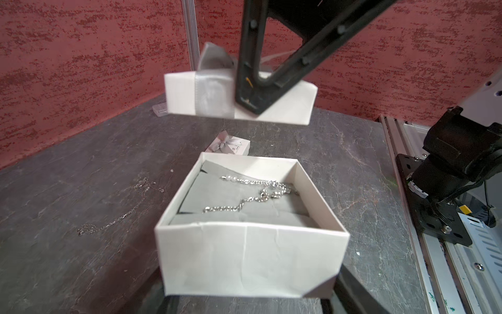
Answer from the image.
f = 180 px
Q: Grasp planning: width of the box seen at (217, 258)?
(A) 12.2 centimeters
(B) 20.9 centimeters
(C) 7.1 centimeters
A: C
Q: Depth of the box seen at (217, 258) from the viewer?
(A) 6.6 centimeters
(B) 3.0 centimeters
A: A
